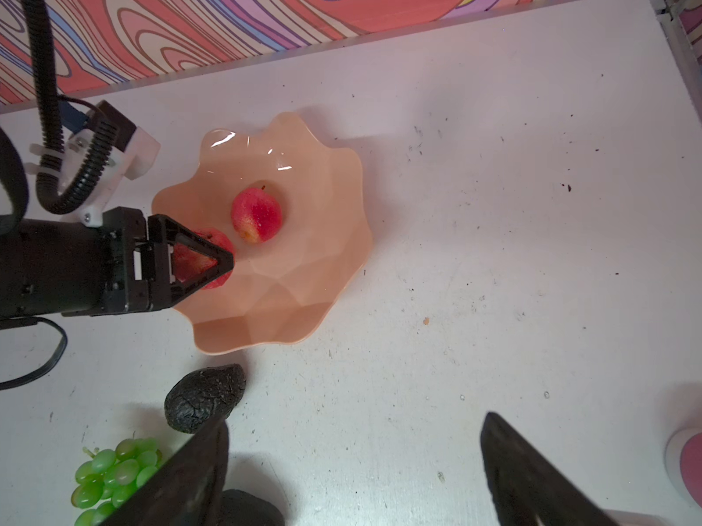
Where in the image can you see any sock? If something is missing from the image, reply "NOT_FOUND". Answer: NOT_FOUND
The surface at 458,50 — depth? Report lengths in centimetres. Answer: 39.9
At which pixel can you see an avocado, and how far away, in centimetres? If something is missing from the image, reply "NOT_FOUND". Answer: 205,397, 28.9 cm
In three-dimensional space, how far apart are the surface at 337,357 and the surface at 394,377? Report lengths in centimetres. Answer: 6.4
